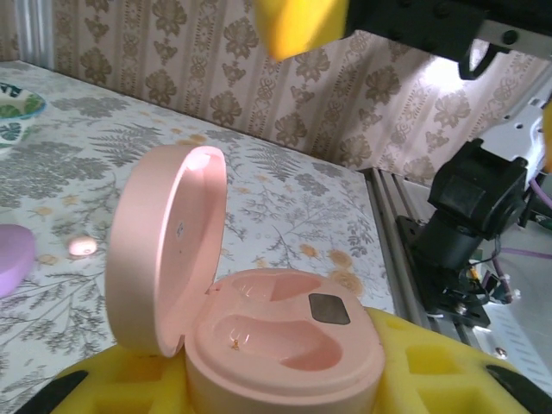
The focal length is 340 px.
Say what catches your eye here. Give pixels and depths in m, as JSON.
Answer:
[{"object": "half-cropped lilac egg-shaped case", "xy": [13, 259], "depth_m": 0.228}]

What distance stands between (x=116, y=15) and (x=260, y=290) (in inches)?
28.99

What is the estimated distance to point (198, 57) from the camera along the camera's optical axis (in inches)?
25.61

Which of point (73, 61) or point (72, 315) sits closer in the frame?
point (72, 315)

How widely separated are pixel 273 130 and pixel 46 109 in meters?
0.394

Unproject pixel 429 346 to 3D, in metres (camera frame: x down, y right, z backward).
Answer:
(0.029, 0.031, -0.069)

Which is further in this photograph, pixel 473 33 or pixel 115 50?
pixel 115 50

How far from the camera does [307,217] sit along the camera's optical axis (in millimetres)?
444

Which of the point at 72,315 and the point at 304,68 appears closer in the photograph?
the point at 72,315

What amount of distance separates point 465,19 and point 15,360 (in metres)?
0.292

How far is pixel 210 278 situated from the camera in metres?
0.093

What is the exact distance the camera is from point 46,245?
0.278 metres

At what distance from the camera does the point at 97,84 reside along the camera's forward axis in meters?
0.709

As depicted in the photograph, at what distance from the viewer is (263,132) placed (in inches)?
27.73

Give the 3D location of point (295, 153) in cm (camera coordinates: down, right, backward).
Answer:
(-10.5, 3.2, -64.7)

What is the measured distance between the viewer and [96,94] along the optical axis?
608mm

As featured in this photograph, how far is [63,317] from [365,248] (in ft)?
1.049

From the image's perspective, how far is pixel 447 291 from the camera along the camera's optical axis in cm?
37.3
